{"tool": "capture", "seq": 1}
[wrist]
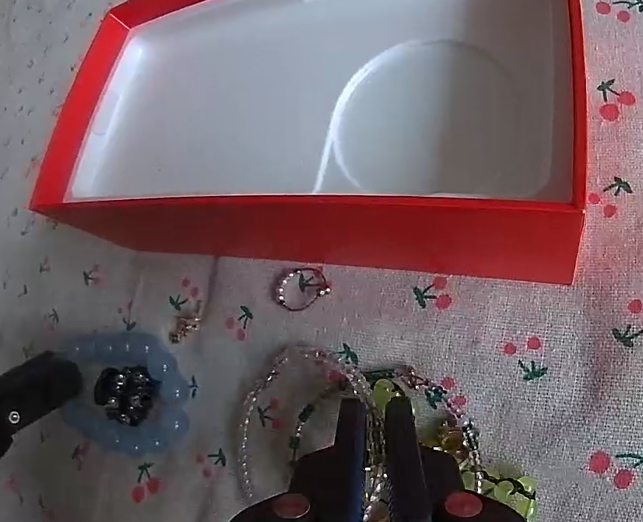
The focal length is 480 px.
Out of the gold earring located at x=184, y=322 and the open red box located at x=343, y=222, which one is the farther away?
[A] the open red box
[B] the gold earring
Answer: B
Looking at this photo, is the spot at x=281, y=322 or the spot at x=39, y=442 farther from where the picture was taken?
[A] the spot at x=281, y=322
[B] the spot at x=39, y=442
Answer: B
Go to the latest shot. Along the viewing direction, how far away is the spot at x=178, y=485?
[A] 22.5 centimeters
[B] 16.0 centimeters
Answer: B
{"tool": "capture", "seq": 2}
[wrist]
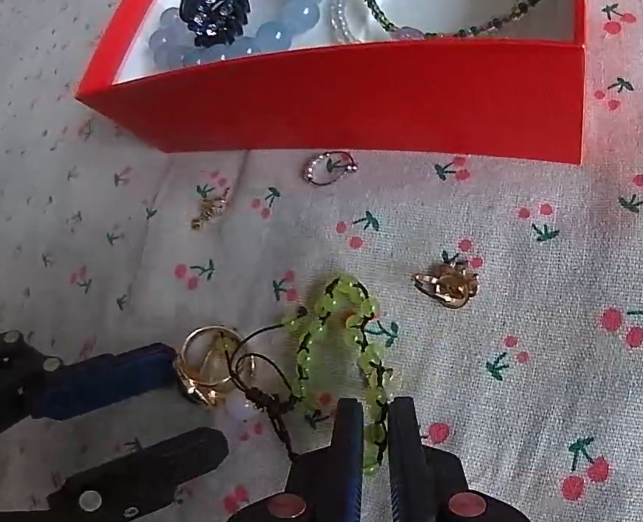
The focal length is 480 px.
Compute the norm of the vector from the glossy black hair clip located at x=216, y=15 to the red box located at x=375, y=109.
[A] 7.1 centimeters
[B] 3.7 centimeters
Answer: A
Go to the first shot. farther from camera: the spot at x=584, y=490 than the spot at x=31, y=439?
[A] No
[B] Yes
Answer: A
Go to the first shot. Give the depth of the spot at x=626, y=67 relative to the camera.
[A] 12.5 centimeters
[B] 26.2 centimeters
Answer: A
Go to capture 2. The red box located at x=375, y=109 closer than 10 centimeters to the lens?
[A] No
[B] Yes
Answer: A
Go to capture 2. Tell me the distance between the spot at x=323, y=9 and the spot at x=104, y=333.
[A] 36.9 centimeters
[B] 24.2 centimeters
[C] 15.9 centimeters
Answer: C
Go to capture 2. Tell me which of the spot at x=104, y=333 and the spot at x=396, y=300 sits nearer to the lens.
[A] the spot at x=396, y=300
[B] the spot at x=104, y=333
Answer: A
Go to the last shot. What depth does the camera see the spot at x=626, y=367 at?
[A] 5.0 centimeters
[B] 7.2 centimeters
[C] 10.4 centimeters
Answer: C
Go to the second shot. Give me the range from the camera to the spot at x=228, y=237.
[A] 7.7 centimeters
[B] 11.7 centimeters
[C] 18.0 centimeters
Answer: C
